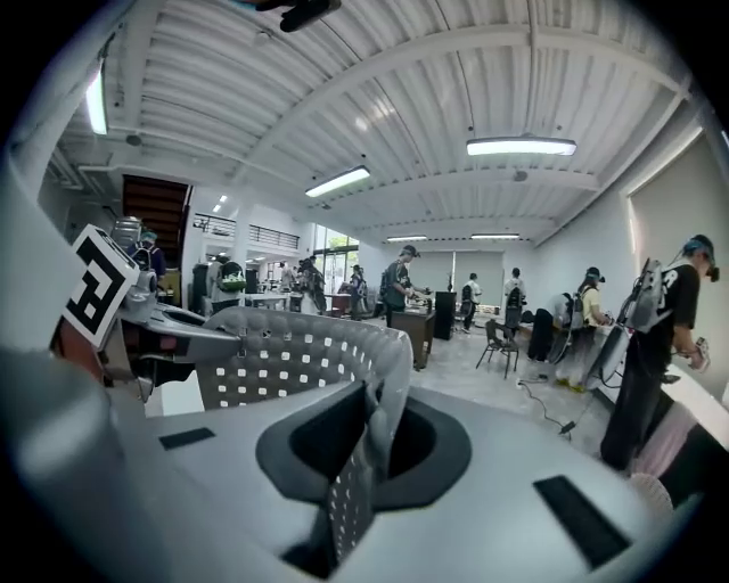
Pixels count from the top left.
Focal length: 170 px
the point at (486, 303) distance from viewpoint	431 cm
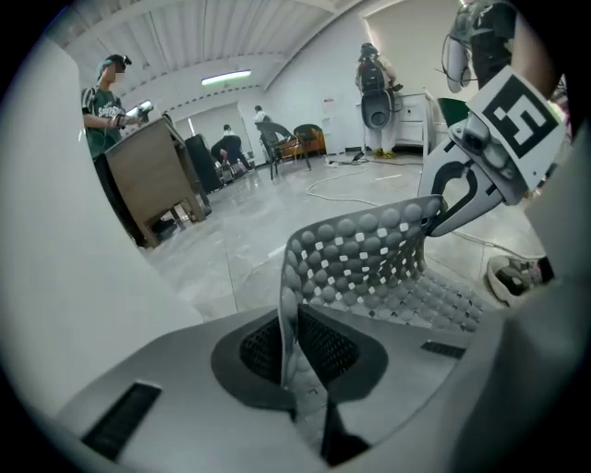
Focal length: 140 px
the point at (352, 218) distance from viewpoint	15 cm
